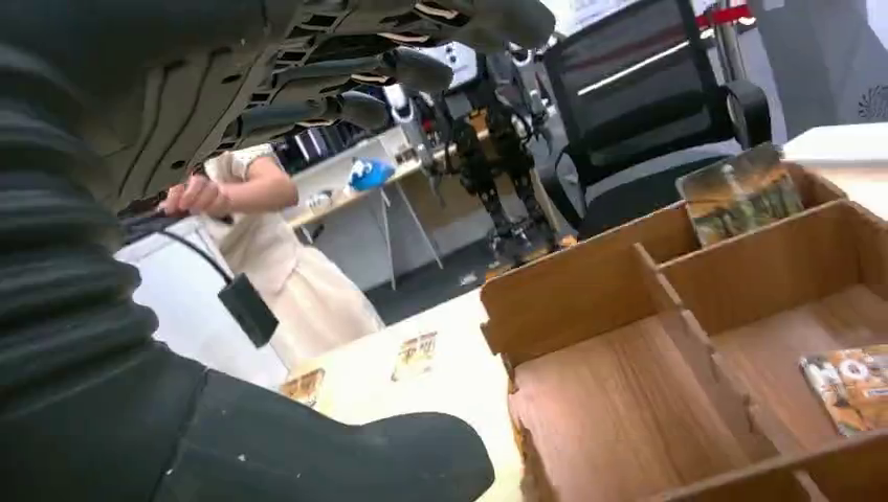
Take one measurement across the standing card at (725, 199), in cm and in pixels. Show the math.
Physical size ≈ 5.6 cm
Endpoints: (688, 214), (788, 175)
Apparent size = sqrt((788 - 688)^2 + (214 - 175)^2) = 107 px
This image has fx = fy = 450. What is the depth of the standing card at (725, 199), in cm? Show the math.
Distance = focal length * physical size / apparent size = 450 * 5.6 / 107 = 23.6 cm
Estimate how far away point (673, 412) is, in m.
0.23
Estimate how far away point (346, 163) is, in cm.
276.8
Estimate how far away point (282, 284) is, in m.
1.01
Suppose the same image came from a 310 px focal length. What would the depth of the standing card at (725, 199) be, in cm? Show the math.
Distance = focal length * physical size / apparent size = 310 * 5.6 / 107 = 16.2 cm
